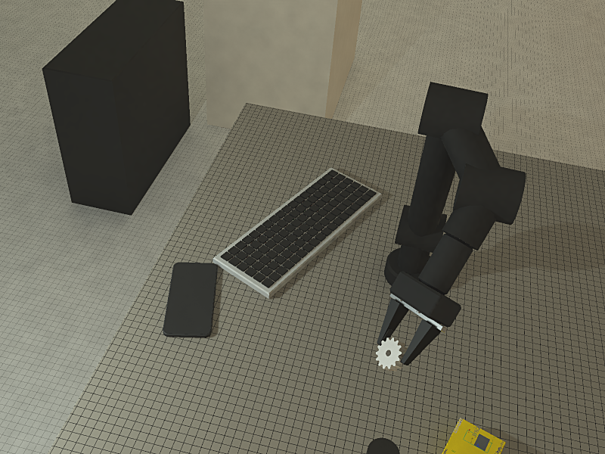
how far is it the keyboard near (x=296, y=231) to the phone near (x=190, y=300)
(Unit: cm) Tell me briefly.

roughly 24.5 centimeters

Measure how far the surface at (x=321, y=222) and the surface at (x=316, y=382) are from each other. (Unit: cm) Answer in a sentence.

That's roughly 34.5 centimeters.

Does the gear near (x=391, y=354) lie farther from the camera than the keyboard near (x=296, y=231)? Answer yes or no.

no

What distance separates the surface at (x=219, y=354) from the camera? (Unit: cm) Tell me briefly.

Depth: 102.9 centimeters.

